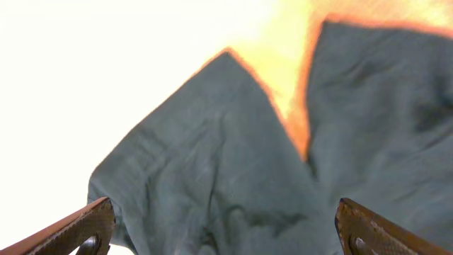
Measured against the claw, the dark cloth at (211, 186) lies left.
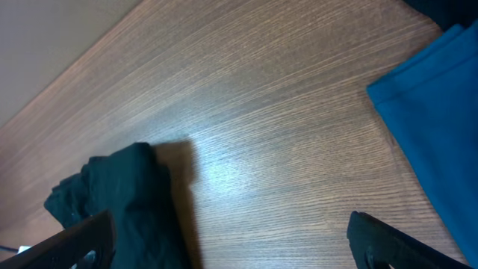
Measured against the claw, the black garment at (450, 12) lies right.
